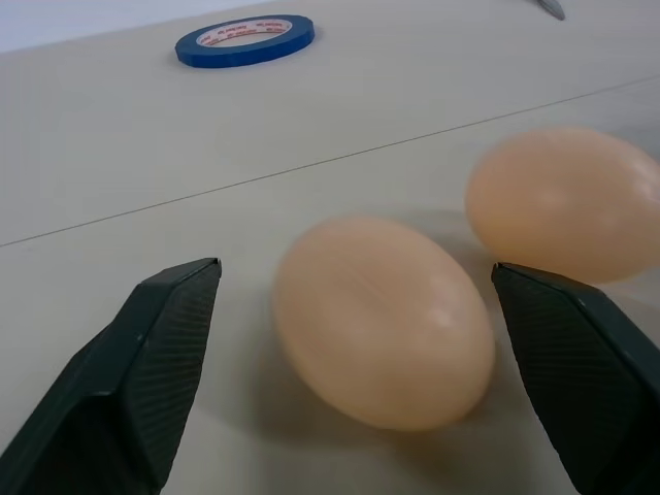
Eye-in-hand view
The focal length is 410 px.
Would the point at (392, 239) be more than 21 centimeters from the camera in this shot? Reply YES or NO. NO
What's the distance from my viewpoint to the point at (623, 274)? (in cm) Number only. 9.7
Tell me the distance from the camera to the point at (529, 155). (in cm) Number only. 10.3
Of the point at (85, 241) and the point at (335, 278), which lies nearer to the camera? point at (335, 278)
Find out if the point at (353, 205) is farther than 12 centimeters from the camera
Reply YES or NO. YES
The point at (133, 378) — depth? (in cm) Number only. 5.8
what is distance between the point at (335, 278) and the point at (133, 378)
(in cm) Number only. 4.2
